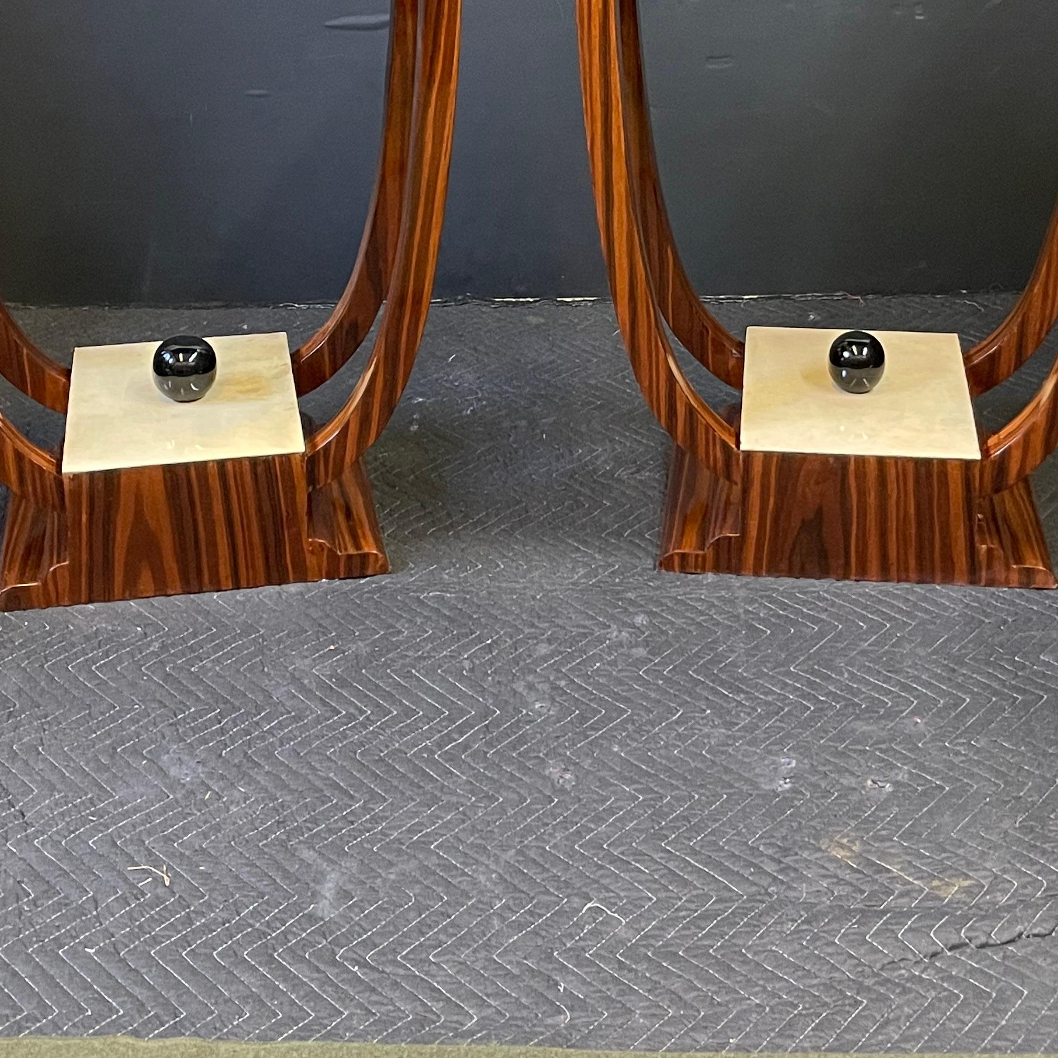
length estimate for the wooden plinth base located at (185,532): 0.39 metres.
